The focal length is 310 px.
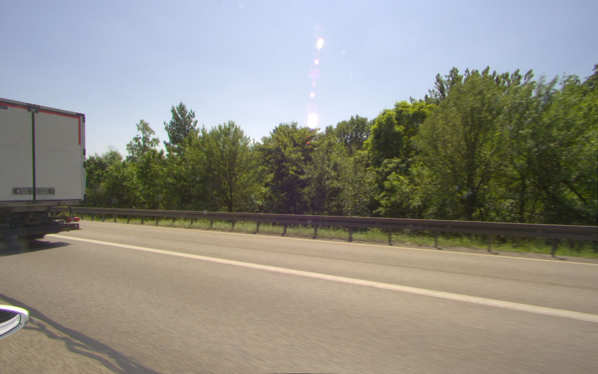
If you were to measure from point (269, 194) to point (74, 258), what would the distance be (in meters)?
17.3

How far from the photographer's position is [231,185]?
73.9 feet

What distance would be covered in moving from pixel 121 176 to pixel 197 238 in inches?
956

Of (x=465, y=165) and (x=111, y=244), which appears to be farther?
(x=465, y=165)

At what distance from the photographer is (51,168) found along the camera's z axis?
28.1 feet

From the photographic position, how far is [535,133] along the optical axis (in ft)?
40.6

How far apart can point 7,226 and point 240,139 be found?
15.6m

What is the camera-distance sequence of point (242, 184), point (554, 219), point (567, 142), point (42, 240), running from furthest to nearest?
point (242, 184) > point (554, 219) > point (567, 142) > point (42, 240)

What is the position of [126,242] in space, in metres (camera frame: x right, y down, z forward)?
(-5.41, 1.51, 9.59)

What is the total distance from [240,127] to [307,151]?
17.4ft

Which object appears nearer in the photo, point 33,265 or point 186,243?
point 33,265

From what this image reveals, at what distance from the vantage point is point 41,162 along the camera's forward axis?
8.36m

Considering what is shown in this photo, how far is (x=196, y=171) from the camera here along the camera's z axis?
2019 centimetres

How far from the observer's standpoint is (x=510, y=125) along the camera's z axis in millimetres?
14381

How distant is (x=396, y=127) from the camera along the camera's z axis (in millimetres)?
24465

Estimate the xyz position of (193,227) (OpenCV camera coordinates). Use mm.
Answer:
(-4808, 1540, 13939)

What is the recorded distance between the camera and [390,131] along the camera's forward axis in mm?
21160

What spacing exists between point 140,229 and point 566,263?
47.2 feet

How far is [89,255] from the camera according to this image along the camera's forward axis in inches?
302

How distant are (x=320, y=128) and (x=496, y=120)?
1320cm

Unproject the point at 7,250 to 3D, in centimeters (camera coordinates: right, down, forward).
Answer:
(-786, 150, 824)

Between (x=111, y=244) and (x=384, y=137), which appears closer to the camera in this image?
(x=111, y=244)

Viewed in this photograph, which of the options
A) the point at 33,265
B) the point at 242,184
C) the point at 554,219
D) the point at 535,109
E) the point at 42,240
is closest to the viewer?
the point at 33,265
